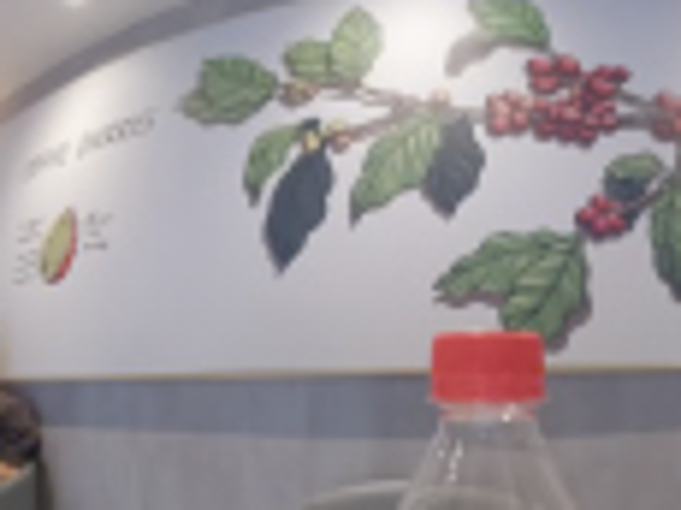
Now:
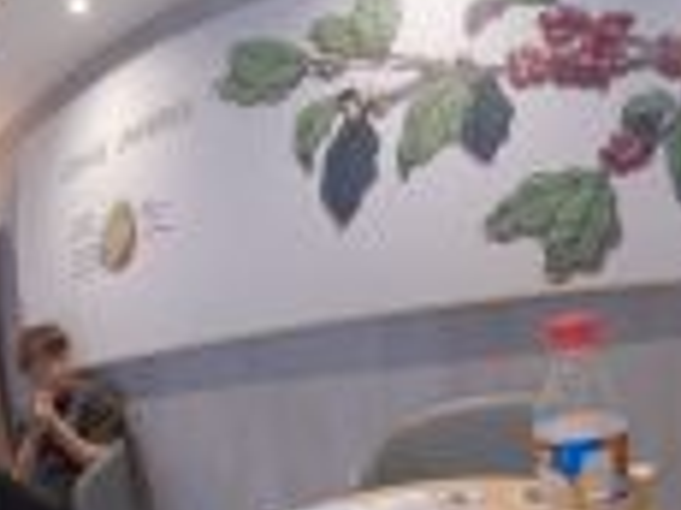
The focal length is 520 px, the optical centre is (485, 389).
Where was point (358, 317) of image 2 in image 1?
[284, 372]
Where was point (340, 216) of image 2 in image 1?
[280, 256]
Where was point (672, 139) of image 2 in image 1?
[657, 207]
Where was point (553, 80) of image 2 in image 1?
[533, 131]
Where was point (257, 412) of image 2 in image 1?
[168, 463]
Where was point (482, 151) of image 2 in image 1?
[445, 201]
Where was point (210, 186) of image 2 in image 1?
[154, 206]
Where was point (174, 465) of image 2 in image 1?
[82, 505]
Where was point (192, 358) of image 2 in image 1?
[110, 392]
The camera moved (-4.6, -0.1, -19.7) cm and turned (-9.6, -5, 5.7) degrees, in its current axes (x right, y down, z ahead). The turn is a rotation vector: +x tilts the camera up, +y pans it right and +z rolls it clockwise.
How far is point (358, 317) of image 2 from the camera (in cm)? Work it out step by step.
In image 1: (284, 372)
Lens distortion: too large to triangulate
Depth by eye ≈ 149.5 cm
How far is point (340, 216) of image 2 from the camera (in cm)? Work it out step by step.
In image 1: (280, 256)
Lens distortion: too large to triangulate
Depth by eye ≈ 143.8 cm
